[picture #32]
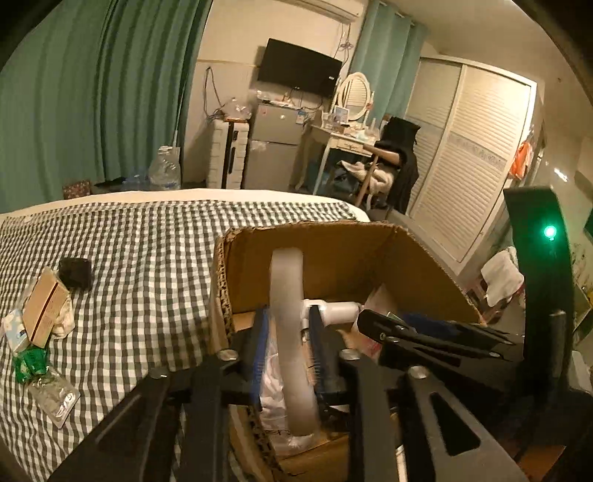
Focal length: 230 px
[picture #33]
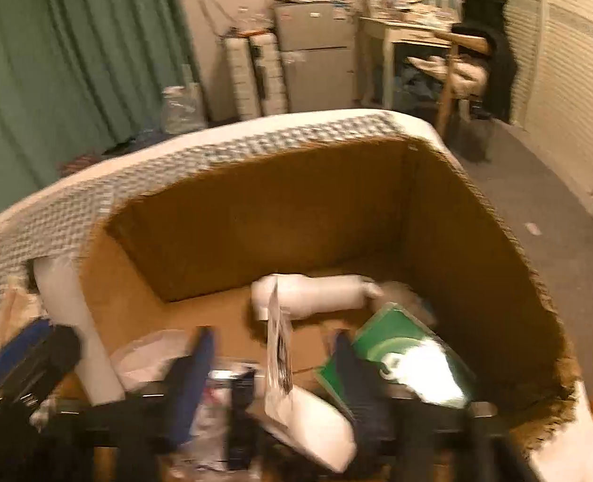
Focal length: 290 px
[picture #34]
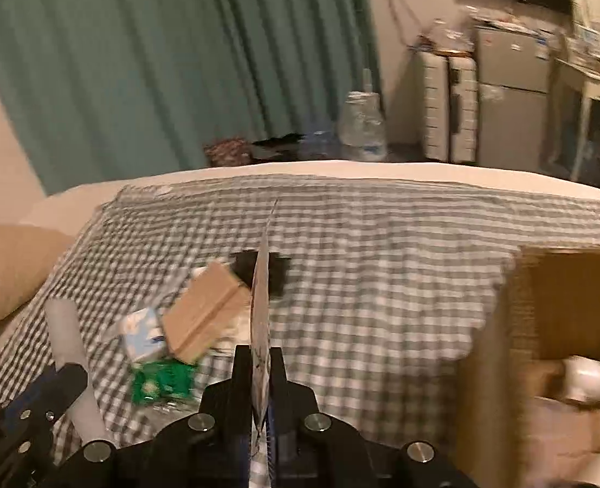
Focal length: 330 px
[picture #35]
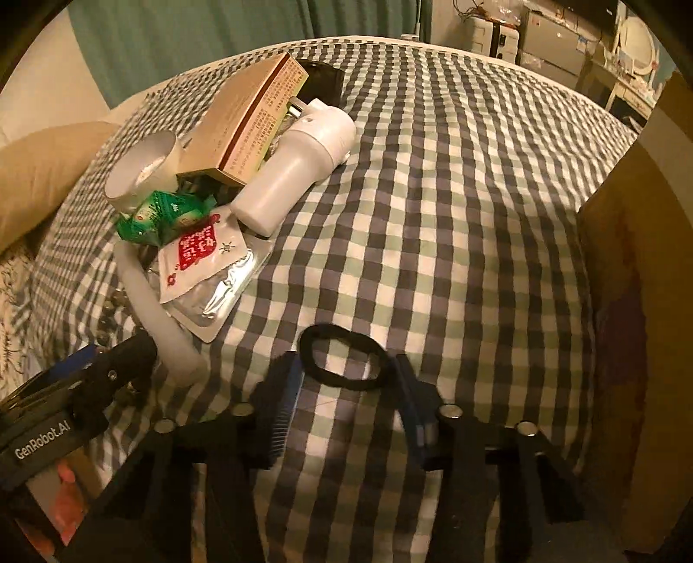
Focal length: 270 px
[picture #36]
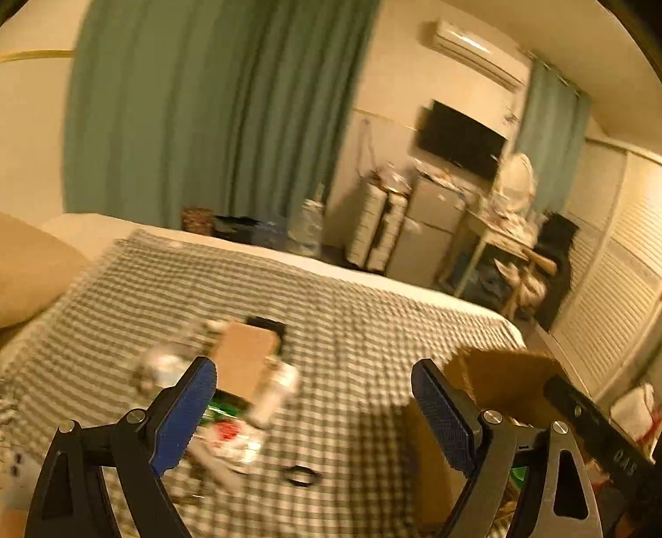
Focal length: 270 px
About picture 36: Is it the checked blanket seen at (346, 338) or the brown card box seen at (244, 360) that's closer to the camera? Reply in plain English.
Comparing the checked blanket seen at (346, 338) and the brown card box seen at (244, 360), the smaller distance from the camera belongs to the brown card box.
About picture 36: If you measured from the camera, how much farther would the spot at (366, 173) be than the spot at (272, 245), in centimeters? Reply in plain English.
The depth of the spot at (366, 173) exceeds that of the spot at (272, 245) by 35.2 cm.
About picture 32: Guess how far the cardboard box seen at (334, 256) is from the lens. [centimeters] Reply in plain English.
From the lens, the cardboard box seen at (334, 256) is about 30.4 cm away.
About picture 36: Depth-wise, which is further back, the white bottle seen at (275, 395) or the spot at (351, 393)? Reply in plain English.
Of the white bottle seen at (275, 395) and the spot at (351, 393), the one with the larger depth is the spot at (351, 393).
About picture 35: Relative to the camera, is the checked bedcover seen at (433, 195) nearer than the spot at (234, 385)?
no
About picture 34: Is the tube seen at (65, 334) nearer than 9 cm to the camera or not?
no
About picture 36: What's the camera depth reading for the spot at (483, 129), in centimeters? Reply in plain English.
Measured from the camera, the spot at (483, 129) is 171.9 cm away.
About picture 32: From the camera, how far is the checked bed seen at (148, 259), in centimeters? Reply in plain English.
The z-distance from the camera to the checked bed seen at (148, 259) is 33.8 cm.
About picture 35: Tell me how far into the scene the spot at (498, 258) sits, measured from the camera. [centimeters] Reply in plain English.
In camera coordinates, the spot at (498, 258) has a depth of 13.0 cm.
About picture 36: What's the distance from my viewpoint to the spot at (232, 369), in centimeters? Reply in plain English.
In camera coordinates, the spot at (232, 369) has a depth of 31.5 cm.
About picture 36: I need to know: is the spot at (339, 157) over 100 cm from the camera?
yes
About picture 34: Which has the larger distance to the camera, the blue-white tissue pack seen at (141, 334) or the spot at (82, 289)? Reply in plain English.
Comparing how far the blue-white tissue pack seen at (141, 334) and the spot at (82, 289) are from the camera, the farther is the spot at (82, 289).
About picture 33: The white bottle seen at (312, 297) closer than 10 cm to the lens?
no
